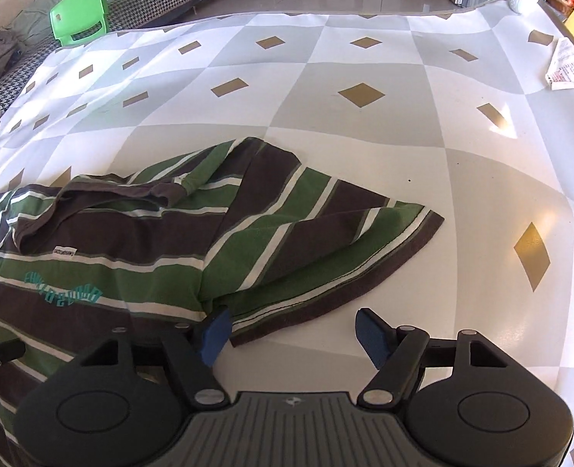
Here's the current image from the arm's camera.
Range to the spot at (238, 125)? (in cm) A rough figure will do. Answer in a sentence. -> It's 27 cm away.
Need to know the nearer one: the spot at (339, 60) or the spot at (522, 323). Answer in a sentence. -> Pretty sure it's the spot at (522, 323).
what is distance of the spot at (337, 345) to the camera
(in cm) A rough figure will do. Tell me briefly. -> Somewhere near 16 cm.
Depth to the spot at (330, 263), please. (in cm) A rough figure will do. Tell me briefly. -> Estimated at 18 cm.
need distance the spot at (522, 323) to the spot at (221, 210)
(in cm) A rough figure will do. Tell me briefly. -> Roughly 24 cm.
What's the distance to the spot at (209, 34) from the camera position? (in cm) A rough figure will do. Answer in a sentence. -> The spot at (209, 34) sits about 49 cm away.
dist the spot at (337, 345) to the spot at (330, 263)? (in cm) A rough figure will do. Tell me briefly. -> roughly 5 cm
